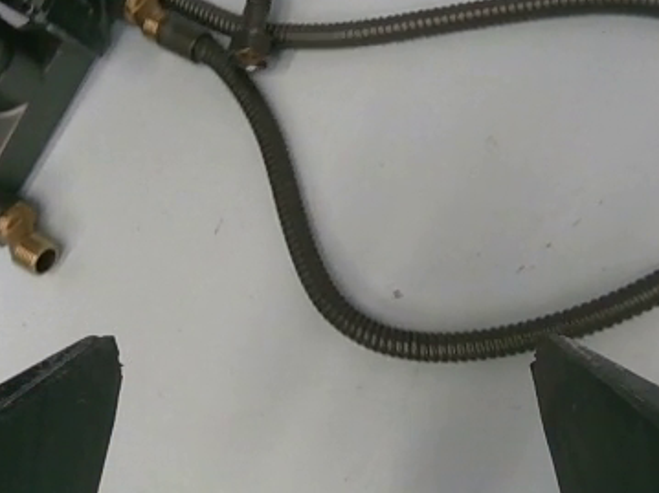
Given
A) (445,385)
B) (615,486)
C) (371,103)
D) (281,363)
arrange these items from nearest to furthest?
(615,486) < (445,385) < (281,363) < (371,103)

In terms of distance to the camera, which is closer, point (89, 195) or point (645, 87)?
point (645, 87)

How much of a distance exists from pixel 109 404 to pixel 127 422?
0.763ft

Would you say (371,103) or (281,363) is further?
(371,103)

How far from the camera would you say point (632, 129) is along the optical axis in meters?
0.324

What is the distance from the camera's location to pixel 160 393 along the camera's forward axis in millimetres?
360

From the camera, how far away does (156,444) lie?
0.352 m

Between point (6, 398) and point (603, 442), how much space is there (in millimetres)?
92

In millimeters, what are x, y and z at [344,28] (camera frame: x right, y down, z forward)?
(8, -114, 379)

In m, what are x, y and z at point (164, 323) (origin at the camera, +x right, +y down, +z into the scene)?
(-0.086, 0.040, 0.372)

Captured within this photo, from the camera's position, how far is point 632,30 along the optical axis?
1.113 feet

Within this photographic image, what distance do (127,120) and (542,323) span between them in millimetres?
263

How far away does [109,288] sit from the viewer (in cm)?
39.0

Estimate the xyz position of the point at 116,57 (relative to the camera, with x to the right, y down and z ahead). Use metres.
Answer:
(-0.130, -0.115, 0.441)

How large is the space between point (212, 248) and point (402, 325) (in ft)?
0.367

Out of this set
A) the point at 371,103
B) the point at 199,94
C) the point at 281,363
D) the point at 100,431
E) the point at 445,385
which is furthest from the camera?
the point at 199,94

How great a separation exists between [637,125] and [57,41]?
309mm

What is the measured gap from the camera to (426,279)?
13.15 inches

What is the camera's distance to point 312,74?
0.391m

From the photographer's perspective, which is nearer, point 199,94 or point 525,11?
point 525,11

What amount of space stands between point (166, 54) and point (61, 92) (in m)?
0.065

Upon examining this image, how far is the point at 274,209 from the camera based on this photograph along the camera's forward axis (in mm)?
373

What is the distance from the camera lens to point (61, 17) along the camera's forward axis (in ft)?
1.238
